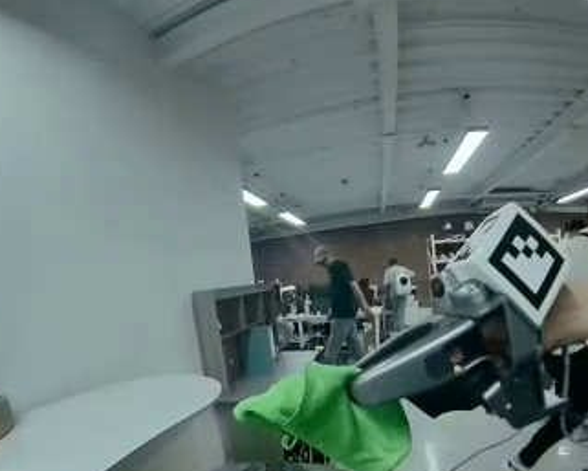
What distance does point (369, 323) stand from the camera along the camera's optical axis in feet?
12.382

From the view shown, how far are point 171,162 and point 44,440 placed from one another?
56.66 inches

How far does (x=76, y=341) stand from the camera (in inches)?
29.19

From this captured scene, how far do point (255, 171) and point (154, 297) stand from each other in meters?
2.942

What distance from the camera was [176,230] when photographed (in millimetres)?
1439

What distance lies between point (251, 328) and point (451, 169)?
118.12 inches

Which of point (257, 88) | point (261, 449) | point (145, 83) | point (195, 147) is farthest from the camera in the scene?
point (257, 88)

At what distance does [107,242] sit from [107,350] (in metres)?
0.435

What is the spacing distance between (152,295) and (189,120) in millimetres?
1194

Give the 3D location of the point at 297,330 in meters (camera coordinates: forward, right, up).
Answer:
(3.890, 0.069, -1.383)

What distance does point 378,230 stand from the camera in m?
5.446

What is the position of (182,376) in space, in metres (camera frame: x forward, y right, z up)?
(0.784, -0.374, -0.454)

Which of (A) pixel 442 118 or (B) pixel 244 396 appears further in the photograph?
(A) pixel 442 118

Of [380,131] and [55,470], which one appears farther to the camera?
[380,131]

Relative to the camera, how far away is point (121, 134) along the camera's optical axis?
1185 mm

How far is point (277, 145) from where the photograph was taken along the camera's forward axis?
329.4 cm

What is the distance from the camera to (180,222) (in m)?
1.481

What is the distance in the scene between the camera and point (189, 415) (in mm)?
503

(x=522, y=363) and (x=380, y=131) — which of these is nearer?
(x=522, y=363)

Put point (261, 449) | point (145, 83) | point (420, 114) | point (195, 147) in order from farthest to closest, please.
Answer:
point (420, 114)
point (195, 147)
point (145, 83)
point (261, 449)

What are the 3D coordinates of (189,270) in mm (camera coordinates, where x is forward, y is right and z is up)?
(1477, -580, -175)

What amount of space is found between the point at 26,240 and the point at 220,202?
4.419 ft

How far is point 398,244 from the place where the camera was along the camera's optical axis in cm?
533.0
